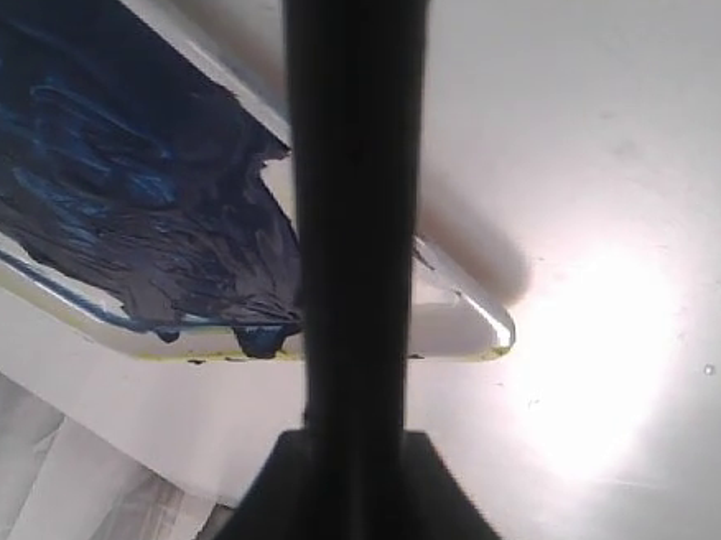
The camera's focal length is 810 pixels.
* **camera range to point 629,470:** 34.1 cm
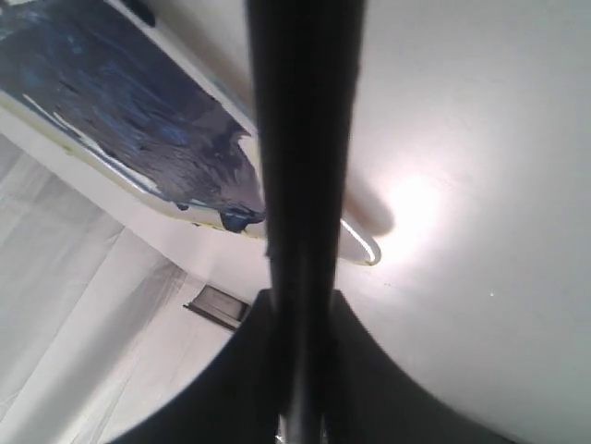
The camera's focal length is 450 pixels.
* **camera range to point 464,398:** 52.5 cm
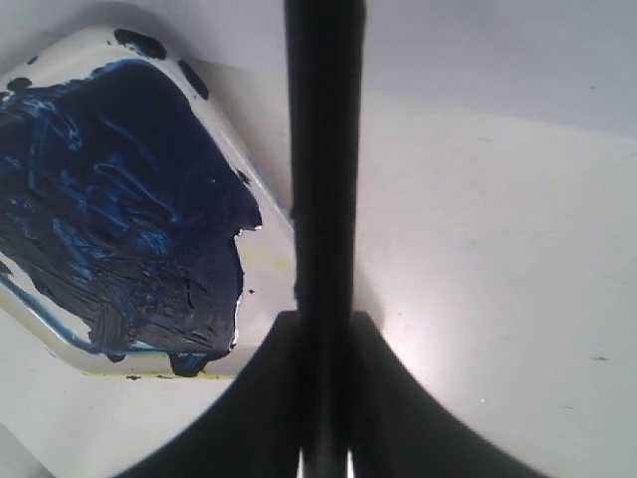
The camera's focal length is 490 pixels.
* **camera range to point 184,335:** 29.3 cm
